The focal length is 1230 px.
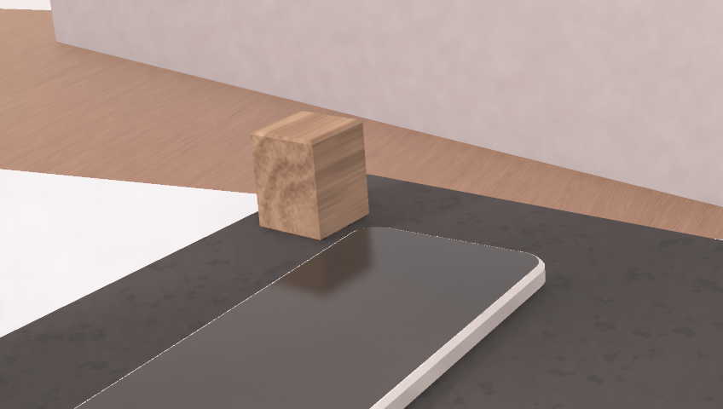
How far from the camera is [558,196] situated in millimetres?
3106

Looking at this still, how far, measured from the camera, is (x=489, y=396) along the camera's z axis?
1.123 feet

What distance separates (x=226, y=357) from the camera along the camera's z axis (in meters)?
0.357

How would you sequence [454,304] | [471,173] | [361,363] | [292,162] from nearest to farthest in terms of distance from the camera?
[361,363] < [454,304] < [292,162] < [471,173]

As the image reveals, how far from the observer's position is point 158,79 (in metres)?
4.485

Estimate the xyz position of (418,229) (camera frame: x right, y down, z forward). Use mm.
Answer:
(21, 9, 461)

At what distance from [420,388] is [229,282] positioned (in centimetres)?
10.7

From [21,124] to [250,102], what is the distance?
753 millimetres

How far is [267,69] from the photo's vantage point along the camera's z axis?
4161 millimetres

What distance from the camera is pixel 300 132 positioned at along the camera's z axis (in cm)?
45.2

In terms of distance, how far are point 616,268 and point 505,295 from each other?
5.3 cm

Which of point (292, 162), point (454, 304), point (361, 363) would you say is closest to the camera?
point (361, 363)

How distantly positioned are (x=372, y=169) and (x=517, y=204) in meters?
2.916

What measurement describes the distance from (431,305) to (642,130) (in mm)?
2789

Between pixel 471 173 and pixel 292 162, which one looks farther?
pixel 471 173

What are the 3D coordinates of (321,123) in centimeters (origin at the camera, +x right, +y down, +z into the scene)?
(-1.5, -3.0, 46.0)

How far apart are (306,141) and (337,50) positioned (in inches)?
135.78

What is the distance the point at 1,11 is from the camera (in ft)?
19.422

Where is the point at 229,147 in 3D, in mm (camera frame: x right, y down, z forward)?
(-392, -169, 3667)

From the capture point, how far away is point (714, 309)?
38.3cm

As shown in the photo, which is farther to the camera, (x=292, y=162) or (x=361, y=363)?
(x=292, y=162)

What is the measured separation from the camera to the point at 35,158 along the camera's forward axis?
145.49 inches

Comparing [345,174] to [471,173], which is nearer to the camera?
[345,174]
